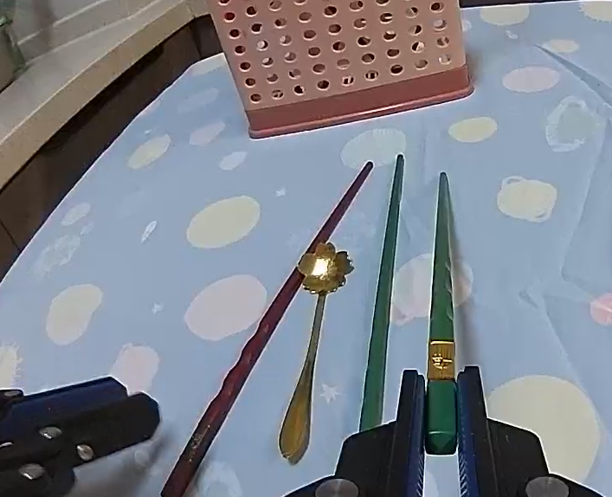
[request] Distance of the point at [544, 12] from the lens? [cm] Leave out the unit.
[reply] 46.8
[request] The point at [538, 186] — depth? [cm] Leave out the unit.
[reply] 28.1
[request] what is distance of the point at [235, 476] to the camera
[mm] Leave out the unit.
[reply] 210
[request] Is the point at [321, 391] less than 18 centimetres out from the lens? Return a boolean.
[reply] false
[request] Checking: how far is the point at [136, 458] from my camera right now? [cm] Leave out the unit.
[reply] 23.3
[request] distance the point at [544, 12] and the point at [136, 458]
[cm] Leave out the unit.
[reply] 52.0
